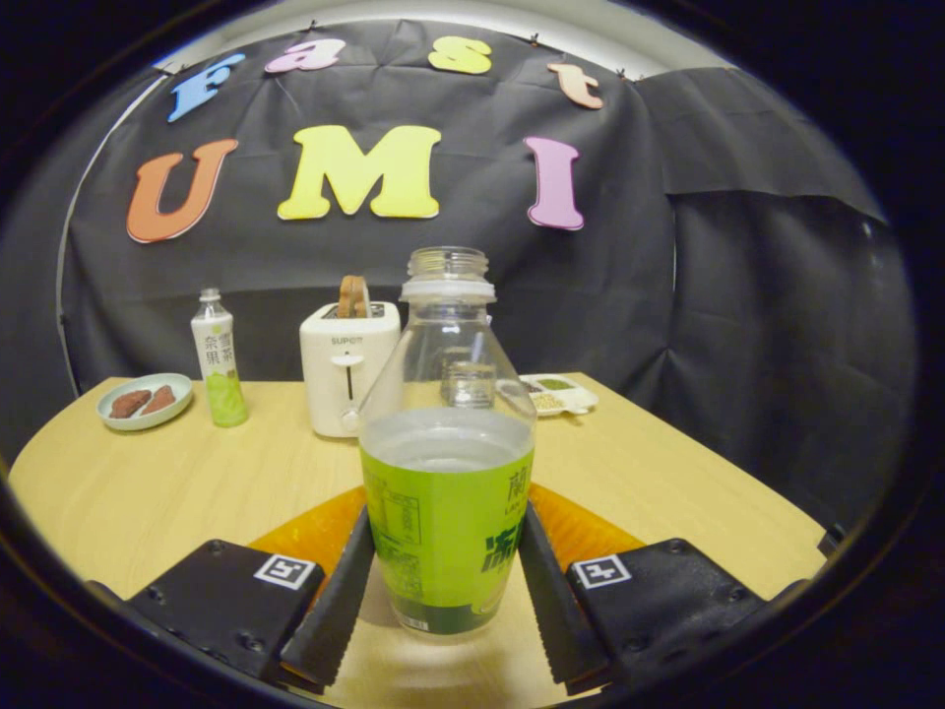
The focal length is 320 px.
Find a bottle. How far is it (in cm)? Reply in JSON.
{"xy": [448, 415], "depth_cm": 9.4}
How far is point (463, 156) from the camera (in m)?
0.583
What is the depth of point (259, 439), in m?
0.369
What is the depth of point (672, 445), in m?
0.382
